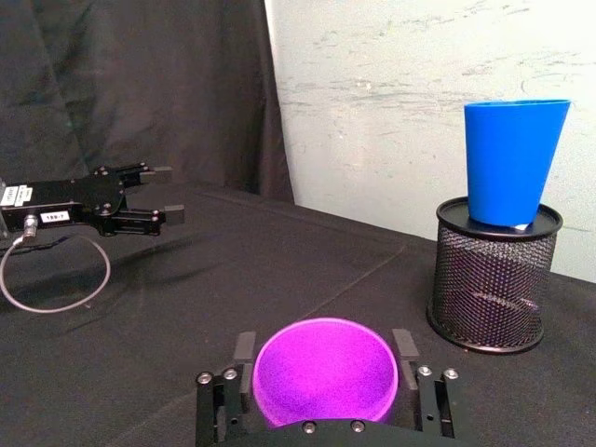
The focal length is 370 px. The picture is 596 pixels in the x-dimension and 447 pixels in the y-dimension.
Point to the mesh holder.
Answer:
(489,291)

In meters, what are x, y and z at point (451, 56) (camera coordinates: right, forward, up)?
(0.270, 0.639, 0.295)

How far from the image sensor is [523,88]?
0.570 metres

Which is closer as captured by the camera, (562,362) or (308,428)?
(308,428)

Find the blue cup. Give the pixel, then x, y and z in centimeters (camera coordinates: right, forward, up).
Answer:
[514,158], at (14.0, 23.4, 4.2)

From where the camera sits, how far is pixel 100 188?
35.3 cm

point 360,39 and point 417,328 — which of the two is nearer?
point 417,328

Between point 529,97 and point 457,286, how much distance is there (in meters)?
0.455

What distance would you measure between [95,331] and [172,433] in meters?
0.157

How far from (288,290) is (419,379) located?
9.88 inches

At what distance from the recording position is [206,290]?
39.3 centimetres

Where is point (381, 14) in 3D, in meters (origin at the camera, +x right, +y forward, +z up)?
(0.165, 0.714, 0.411)

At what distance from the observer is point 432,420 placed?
0.121 metres

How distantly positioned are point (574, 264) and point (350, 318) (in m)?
0.483

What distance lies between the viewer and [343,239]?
49.1 cm

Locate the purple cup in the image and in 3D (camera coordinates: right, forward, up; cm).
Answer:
(325,372), at (1.3, 16.7, -6.8)

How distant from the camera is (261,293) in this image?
0.379 m

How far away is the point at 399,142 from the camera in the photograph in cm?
76.9

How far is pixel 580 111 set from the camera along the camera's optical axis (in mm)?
526

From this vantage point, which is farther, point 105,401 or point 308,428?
point 105,401
